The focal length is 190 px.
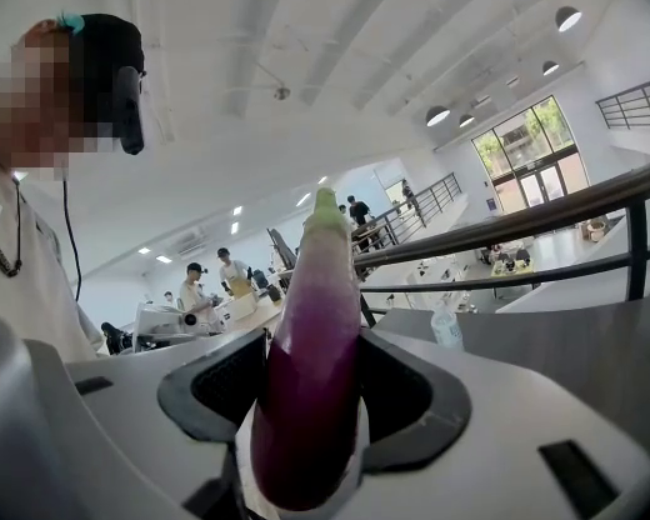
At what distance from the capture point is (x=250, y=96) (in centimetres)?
209.2

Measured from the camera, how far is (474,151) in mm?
5210

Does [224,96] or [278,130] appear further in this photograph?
[278,130]

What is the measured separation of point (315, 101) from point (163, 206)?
335.3 centimetres

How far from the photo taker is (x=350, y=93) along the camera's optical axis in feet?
10.44

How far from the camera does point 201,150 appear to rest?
85.44 inches

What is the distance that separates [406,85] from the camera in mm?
3295

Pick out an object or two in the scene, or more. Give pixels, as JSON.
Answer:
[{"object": "eggplant", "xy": [313, 364]}]

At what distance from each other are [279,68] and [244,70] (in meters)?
0.60

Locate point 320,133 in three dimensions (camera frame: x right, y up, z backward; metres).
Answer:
(-0.058, 2.500, -3.257)

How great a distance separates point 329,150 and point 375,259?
3154 mm

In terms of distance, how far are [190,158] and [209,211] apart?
0.89m

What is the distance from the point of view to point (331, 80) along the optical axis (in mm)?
2648

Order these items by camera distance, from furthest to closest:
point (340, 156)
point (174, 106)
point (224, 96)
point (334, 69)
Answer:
1. point (340, 156)
2. point (334, 69)
3. point (224, 96)
4. point (174, 106)

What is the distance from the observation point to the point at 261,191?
2647mm

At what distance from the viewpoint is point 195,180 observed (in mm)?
2145

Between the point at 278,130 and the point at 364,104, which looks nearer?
the point at 278,130

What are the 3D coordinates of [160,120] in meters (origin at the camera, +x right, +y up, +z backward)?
(-2.020, 1.686, -1.470)
